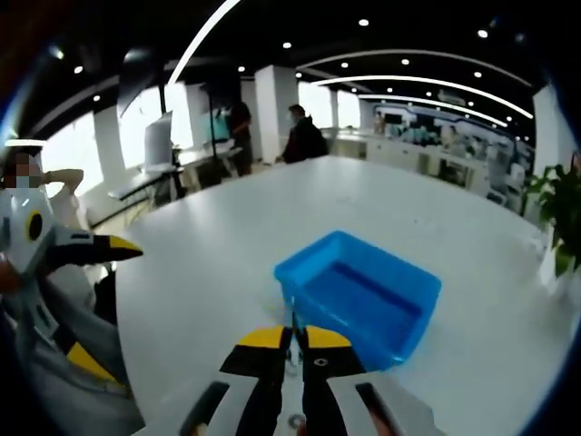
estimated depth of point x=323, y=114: 430 centimetres.
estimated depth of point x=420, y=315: 19 centimetres.
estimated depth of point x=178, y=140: 301 centimetres.
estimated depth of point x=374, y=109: 417 centimetres.
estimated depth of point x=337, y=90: 413 centimetres.
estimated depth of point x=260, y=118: 336 centimetres.
